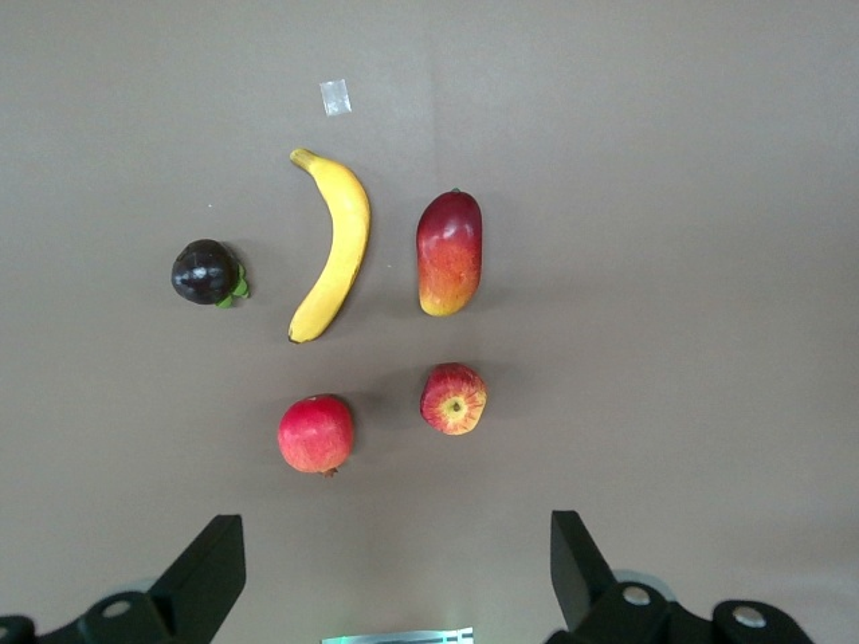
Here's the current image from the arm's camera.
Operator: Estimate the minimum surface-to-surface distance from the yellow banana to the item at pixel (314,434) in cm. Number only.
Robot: 5.9
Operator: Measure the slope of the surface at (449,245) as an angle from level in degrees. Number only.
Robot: 4
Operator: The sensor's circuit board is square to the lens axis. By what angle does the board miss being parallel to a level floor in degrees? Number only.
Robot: 16
